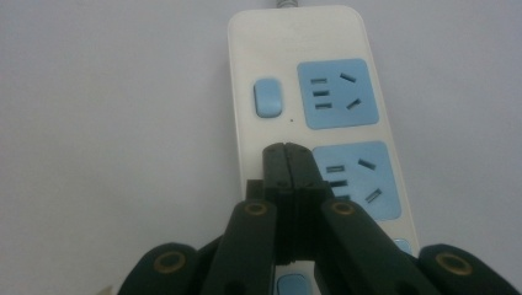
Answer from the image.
If the arm must approach the socket from the side without crossing over the blue switch in the image, should it come from the left or right? Right.
If you stood where the camera is, facing the same way, which way, left or right, would you turn your head to look straight at the socket? Right.
A graduated filter darkens the photo progressively toward its top edge. Which of the socket or the strip gets darkened more? The strip.
